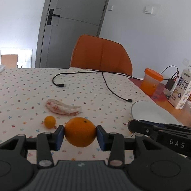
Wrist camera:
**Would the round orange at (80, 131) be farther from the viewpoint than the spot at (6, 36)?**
no

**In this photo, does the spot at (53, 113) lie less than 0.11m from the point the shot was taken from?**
no

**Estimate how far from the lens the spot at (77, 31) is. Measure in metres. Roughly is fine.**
1.49m

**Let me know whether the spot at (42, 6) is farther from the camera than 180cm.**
no

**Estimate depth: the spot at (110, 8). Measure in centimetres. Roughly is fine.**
136cm

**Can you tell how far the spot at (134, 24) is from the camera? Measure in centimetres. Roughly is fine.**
107cm

